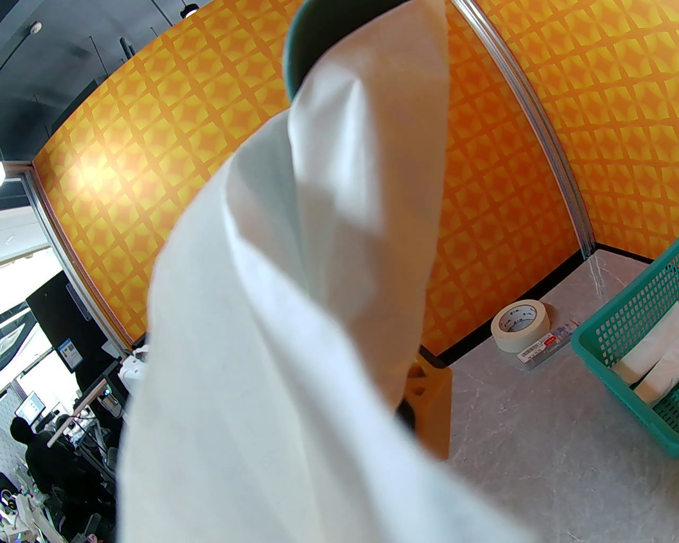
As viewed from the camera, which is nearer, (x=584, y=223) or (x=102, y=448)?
(x=584, y=223)

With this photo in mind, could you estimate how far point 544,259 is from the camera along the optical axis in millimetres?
739

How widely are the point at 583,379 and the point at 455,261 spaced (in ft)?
1.190

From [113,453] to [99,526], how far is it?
1059 mm

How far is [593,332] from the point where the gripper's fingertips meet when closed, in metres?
0.460

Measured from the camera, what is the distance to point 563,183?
664 millimetres

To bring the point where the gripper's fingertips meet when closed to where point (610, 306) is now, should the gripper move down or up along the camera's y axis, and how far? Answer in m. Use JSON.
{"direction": "up", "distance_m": 0.029}

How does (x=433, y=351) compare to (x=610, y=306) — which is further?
(x=433, y=351)

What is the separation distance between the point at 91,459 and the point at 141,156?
3029mm

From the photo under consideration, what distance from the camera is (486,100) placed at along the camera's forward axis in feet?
2.059

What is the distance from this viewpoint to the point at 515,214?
27.67 inches

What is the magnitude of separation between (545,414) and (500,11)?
0.767 metres

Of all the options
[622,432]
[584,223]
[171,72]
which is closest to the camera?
[622,432]

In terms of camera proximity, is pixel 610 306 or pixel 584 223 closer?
pixel 610 306

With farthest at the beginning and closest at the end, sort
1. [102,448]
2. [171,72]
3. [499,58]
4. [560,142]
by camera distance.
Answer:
[102,448] > [560,142] > [499,58] > [171,72]

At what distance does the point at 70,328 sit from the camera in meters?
0.661

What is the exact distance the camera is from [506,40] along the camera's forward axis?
548 mm

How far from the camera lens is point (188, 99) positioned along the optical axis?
56.0 centimetres

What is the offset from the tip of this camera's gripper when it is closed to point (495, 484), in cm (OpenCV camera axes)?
(20.3, 21.4, 31.1)

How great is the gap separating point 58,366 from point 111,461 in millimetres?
2403

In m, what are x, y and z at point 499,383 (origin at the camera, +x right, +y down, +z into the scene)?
(0.270, 0.159, 0.568)

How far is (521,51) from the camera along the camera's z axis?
1.755 feet

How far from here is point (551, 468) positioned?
363 mm

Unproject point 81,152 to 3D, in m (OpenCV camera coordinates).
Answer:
(-0.560, -0.296, 0.540)

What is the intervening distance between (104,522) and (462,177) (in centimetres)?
299.4

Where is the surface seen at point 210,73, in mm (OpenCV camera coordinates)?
(-262, -425, 552)

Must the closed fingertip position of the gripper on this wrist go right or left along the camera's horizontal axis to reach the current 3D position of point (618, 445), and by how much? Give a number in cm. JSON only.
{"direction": "right", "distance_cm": 34.9}
